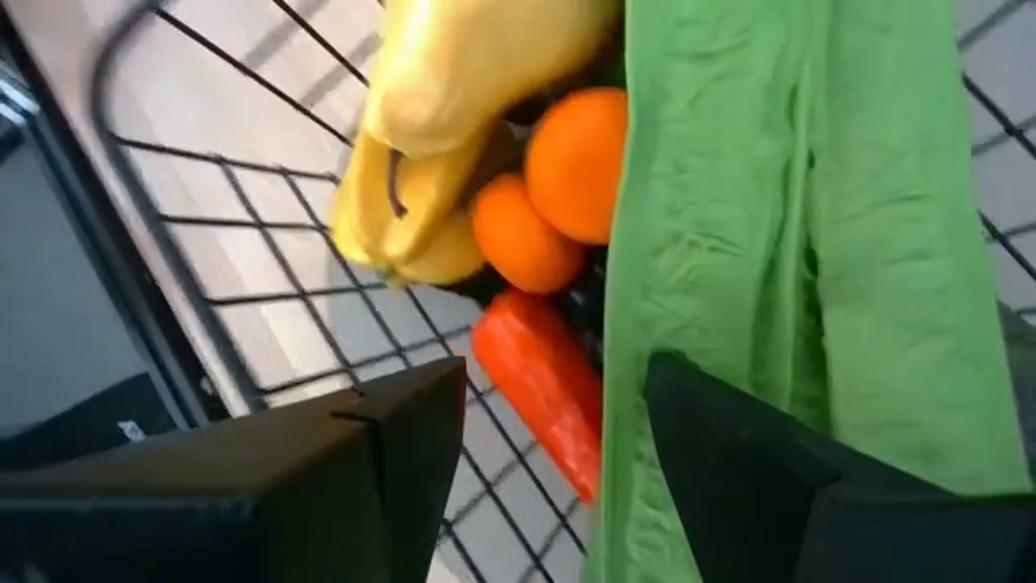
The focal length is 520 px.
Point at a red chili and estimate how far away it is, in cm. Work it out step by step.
Position in the image: (543, 389)
Opposite edges: (522, 416), (591, 363)
Size in the image = √((591 - 522)² + (416 - 363)²) = 87 px
True size ≈ 3.4 cm
Depth = focal length × true size / size in the image = 520 × 3.4 / 87 = 20.3 cm
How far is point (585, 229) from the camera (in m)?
0.14
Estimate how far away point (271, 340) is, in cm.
27.6
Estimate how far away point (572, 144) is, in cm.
13.7
